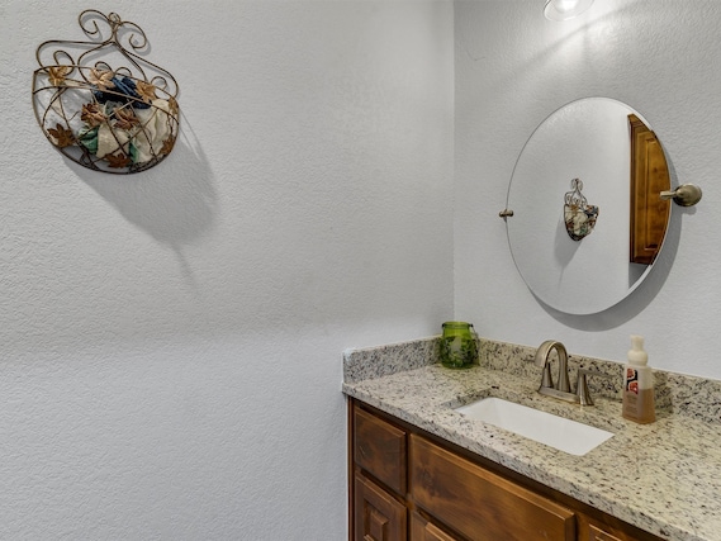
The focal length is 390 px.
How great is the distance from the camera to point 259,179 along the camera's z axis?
112cm

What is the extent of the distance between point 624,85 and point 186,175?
3.98 feet

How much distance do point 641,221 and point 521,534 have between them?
2.72 feet

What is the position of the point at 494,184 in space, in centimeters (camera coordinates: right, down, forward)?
(49, -32, 143)

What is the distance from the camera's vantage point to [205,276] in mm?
1041

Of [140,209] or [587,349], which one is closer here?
[140,209]

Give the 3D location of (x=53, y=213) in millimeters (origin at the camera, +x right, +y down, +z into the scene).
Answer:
(-668, -124, 859)

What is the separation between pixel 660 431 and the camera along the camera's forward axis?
904mm

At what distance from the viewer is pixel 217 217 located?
3.48ft

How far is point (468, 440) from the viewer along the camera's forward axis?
0.88 meters

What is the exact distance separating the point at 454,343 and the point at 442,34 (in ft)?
3.93

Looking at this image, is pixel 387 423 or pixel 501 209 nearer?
pixel 387 423

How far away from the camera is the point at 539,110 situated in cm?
129

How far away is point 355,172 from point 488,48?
71 centimetres

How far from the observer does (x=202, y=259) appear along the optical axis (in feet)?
3.40

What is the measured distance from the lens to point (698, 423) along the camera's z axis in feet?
3.07

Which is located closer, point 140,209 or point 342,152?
point 140,209

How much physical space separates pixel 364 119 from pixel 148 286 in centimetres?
85

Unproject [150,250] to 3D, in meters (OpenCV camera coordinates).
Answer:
(-0.52, -0.05, 0.97)

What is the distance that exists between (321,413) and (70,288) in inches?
29.7

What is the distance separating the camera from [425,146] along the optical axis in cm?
149
